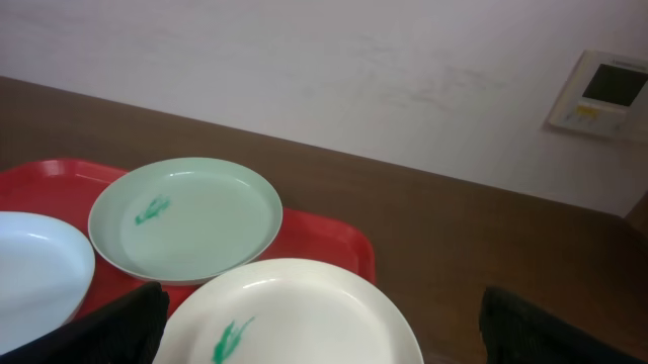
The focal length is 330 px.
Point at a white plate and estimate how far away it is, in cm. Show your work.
Position in the image: (305, 313)
Edges: (176, 311), (399, 311)
Size in pixels = 399 − 176 = 223 px
Real size ≈ 17.4 cm
Depth = focal length × real size / size in pixels = 330 × 17.4 / 223 = 25.7 cm
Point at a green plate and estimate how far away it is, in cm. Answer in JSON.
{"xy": [185, 221], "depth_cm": 36.0}
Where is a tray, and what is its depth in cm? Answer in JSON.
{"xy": [53, 187], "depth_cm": 37.4}
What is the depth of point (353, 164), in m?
0.595
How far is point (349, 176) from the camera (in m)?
0.552
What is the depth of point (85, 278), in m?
0.273
